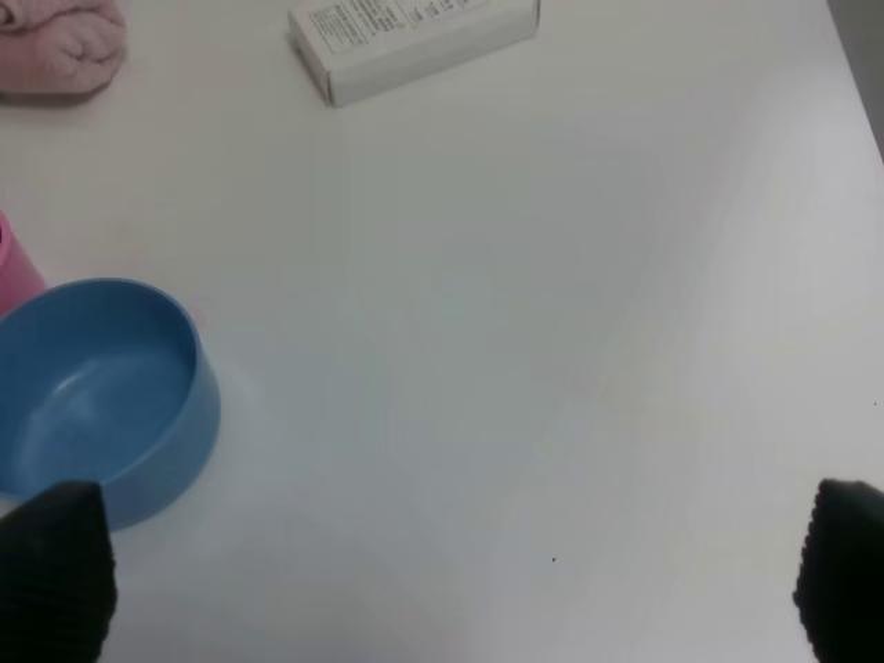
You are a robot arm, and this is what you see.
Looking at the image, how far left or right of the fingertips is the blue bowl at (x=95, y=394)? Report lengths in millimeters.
Close to 170 mm to the left.

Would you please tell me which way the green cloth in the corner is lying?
The cloth is pink, not green.

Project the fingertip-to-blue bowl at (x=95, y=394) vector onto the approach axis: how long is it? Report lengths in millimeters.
288 mm forward.

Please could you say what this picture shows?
It shows a mostly bare white table with a blue round container, part of a pink object, a pink cloth and a white printed box around its left and top edges, with dark gripper fingers in the lower corners.

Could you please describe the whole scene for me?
A white tabletop is seen from above, mostly empty in the middle and on the right. An empty blue round container sits on the left next to a partly visible pink object, with a folded pink cloth in the top left corner and a white box with printed text at the top. Two dark gripper fingers show at the bottom left and bottom right edges.

